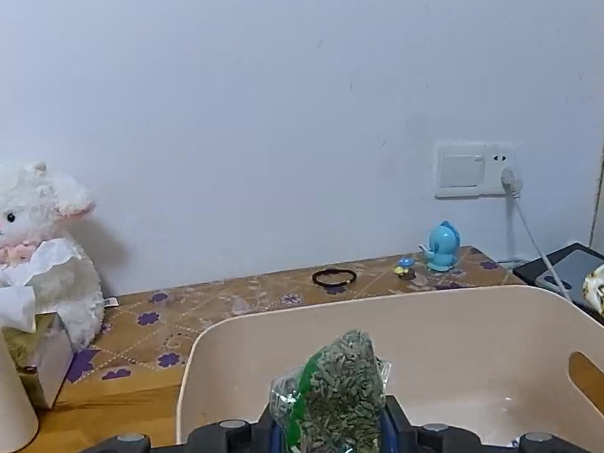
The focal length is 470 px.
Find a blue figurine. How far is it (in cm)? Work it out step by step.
Pixel: (441, 246)
Endpoints: (437, 272), (447, 221)
Span in pixels = √((447 - 437)² + (272 - 221)²) = 52 px
Real span ≈ 7.9 cm
Depth = focal length × real span / span in pixels = 470 × 7.9 / 52 = 71.4 cm
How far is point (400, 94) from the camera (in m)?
0.651
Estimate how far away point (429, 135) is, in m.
0.696
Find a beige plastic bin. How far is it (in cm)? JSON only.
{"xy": [462, 322], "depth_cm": 39.3}
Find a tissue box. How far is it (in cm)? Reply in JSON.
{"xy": [42, 360], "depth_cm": 41.5}
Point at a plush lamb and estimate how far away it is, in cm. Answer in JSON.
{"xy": [38, 246], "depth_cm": 46.9}
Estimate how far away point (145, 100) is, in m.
0.540
